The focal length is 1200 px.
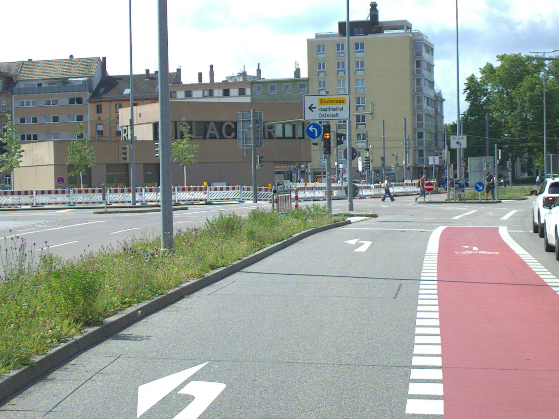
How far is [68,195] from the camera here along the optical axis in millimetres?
70732

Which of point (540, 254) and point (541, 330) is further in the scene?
point (540, 254)

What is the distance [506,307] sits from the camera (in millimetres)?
14684

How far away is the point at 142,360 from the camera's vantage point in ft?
33.3

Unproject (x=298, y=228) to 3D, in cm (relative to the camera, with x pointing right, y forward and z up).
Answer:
(47, 2970, -46)

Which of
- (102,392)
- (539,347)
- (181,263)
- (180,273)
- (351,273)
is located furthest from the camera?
(351,273)

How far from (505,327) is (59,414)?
6.21 m

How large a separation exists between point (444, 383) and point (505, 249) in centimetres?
1696

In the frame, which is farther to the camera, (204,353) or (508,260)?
(508,260)

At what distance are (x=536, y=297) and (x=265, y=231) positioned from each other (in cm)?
1071

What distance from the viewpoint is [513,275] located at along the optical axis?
19.1 metres

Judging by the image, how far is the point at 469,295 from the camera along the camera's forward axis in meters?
16.0

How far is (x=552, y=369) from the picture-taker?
9.96 meters

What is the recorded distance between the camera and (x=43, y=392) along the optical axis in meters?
8.54

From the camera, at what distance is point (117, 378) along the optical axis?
9193 mm

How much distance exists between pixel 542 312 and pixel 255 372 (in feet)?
18.3

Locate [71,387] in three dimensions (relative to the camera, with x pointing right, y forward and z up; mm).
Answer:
(-1527, 8775, -1300)

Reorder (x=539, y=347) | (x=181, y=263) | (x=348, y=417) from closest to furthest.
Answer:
(x=348, y=417), (x=539, y=347), (x=181, y=263)

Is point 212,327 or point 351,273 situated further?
point 351,273

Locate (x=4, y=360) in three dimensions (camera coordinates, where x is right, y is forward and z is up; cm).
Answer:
(-205, 890, -112)

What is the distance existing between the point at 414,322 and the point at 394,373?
3.42 metres

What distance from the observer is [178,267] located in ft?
54.2

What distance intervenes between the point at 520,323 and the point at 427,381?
404 centimetres
